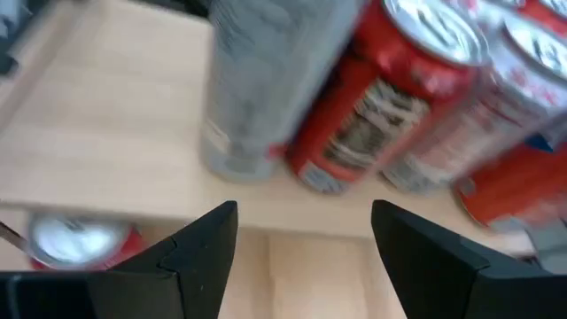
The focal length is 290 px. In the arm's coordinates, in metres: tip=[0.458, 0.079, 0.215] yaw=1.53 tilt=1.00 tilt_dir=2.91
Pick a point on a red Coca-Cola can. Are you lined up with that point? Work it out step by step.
Red Coca-Cola can: at (73, 243)
Spot straight below the gripper: (261, 263)
Offset right in the picture ≈ -0.108 m
Offset up in the picture ≈ 0.009 m
Picture right, in the arm's axes = (cos(yaw), sin(yaw)) = (cos(1.53), sin(1.53)) = (0.041, 0.999)
Picture up, in the arm's axes = (-sin(yaw), cos(yaw)) = (-0.999, 0.041)
Move = offset right × picture right + offset up × picture up = -0.108 × (0.041, 0.999) + 0.009 × (-0.999, 0.041) = (-0.013, -0.108) m
Goal = tip + move = (0.458, 0.079) + (-0.013, -0.108) = (0.445, -0.029) m
Distance to move = √((-0.013)² + (-0.108)²) = 0.109 m
Lined up (within 0.02 m)? 0.109 ≥ 0.02, so no
